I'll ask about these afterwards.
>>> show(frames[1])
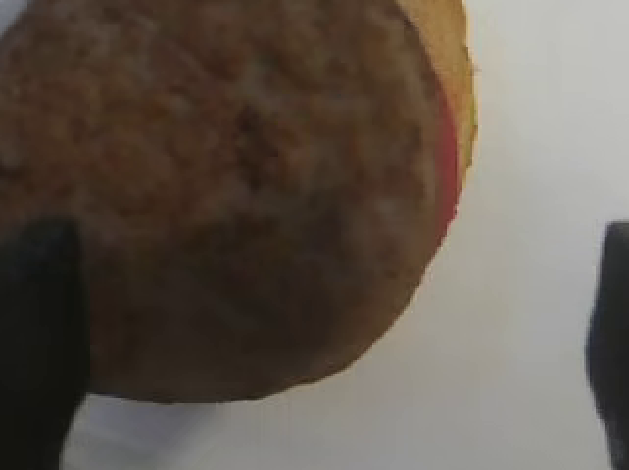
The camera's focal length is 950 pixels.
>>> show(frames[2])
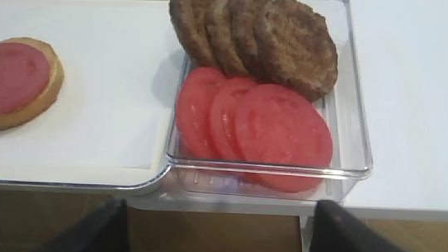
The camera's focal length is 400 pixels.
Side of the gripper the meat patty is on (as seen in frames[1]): left
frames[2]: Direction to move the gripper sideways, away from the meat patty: left.
